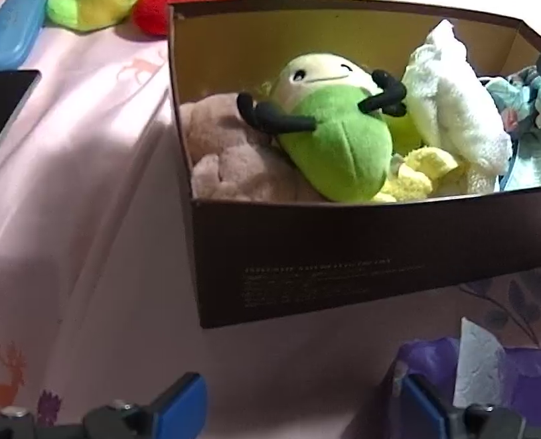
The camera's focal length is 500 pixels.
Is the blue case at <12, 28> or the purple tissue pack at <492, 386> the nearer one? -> In this photo, of the blue case at <12, 28> and the purple tissue pack at <492, 386>, the one closer to the camera is the purple tissue pack.
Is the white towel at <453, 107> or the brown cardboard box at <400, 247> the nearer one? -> In this photo, of the white towel at <453, 107> and the brown cardboard box at <400, 247>, the one closer to the camera is the brown cardboard box.
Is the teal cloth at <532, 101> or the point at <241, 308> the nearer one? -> In this photo, of the teal cloth at <532, 101> and the point at <241, 308>, the one closer to the camera is the point at <241, 308>.
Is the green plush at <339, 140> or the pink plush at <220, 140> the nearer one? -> In this photo, of the green plush at <339, 140> and the pink plush at <220, 140>, the one closer to the camera is the green plush.
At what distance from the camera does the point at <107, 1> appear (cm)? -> From the viewpoint of this photo, the point at <107, 1> is 51.2cm away.
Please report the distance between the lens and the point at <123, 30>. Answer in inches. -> The point at <123, 30> lies at roughly 21.3in from the camera.
